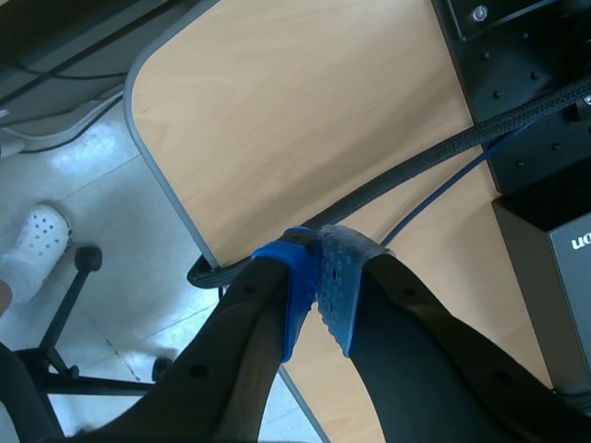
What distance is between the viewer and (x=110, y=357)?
1163 millimetres

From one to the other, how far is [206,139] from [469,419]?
297 millimetres

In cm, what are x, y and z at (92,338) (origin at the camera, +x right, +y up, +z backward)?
(-55.6, -32.1, -113.9)

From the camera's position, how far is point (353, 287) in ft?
0.345

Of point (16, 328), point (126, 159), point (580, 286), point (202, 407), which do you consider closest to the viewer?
point (202, 407)

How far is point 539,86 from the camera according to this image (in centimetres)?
33.0

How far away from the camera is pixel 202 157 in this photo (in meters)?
0.335

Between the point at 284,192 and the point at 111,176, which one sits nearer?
the point at 284,192

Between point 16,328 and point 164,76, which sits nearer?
point 164,76

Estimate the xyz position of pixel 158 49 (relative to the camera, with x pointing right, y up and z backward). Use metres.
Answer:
(-0.100, 0.125, -0.307)

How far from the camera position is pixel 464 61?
1.049 ft

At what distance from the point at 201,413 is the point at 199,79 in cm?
29.4

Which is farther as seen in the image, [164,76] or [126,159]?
[126,159]

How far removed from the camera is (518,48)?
31.9 cm

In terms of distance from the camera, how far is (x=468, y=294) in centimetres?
39.1

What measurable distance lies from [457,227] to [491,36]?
0.491ft

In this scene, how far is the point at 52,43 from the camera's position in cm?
45.4

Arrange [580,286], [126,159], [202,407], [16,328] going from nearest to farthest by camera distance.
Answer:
[202,407], [580,286], [126,159], [16,328]

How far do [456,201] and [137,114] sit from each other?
0.265 m

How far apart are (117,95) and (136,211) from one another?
27.4 centimetres

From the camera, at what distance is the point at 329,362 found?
0.404 metres

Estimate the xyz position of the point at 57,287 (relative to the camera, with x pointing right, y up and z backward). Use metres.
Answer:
(-0.624, -0.172, -1.084)

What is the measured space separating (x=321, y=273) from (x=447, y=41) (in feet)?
0.871
